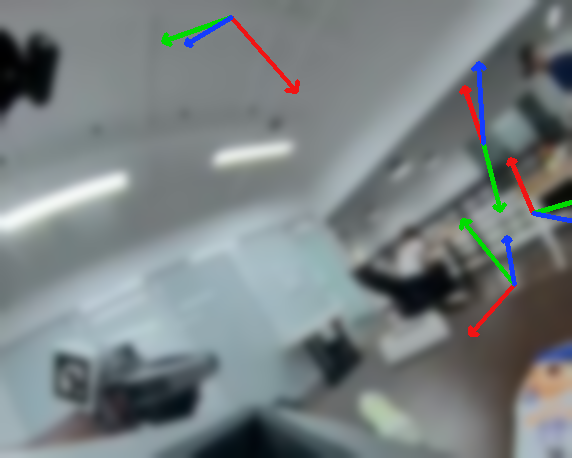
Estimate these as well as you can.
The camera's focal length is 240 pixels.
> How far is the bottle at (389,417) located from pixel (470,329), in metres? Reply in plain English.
It comes to 0.43 meters.
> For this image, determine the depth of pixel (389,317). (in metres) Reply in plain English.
Estimated at 3.77 meters.
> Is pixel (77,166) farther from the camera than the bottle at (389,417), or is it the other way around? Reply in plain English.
Looks like pixel (77,166).
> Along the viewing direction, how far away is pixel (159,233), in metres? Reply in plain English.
Estimated at 3.18 meters.
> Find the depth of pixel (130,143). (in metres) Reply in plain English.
About 2.64 meters from the camera.
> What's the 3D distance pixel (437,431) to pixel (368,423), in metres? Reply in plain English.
Somewhere around 0.16 meters.
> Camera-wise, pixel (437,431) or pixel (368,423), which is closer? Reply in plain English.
Pixel (437,431) is closer to the camera.
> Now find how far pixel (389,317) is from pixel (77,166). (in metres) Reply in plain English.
Estimated: 5.04 meters.
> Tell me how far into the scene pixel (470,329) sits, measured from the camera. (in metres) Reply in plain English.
About 0.57 meters.
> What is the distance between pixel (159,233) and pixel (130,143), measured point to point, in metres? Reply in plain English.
Around 1.27 meters.
